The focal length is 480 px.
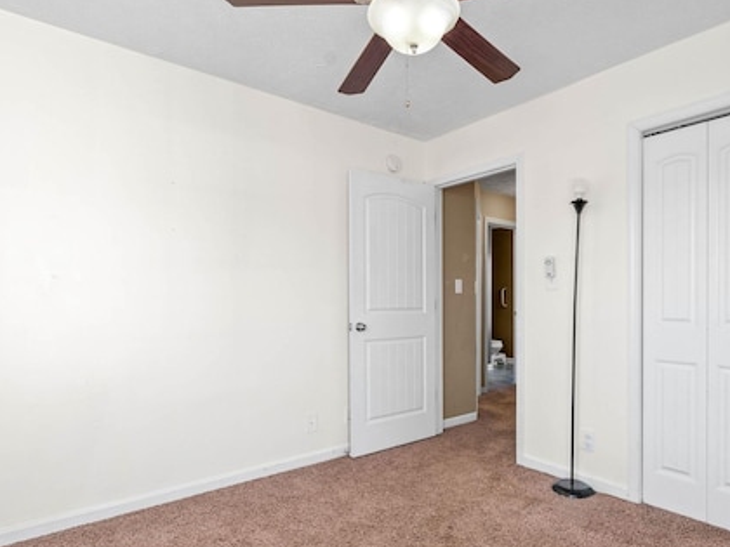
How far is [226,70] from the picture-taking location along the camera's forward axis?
3025mm

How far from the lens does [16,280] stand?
243 centimetres

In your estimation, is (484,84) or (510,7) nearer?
(510,7)

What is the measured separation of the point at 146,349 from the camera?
9.11ft

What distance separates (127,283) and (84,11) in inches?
52.7

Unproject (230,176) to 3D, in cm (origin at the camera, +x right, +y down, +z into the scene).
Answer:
(-84, -60, 314)

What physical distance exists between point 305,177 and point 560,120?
1.74 metres

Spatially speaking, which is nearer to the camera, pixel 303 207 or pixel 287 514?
pixel 287 514

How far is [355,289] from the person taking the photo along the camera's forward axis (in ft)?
11.7

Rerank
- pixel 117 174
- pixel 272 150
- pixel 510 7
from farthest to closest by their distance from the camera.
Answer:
pixel 272 150 → pixel 117 174 → pixel 510 7

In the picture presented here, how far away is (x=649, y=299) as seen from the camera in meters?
2.66

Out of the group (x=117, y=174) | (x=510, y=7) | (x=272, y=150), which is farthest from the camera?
(x=272, y=150)

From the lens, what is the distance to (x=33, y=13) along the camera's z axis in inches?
98.3

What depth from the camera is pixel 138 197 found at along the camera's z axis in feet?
9.23

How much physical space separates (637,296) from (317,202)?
2.15m

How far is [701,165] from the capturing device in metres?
2.50

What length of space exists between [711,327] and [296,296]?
2.46m

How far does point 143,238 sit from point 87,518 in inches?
59.7

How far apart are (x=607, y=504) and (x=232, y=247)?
269 cm

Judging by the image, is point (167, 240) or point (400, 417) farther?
point (400, 417)

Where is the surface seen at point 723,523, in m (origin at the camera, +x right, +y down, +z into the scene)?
(1.80, 1.26, 2.27)

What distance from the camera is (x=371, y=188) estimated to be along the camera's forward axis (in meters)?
3.70

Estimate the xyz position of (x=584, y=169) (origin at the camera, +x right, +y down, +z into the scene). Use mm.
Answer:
(1364, -635, 2987)
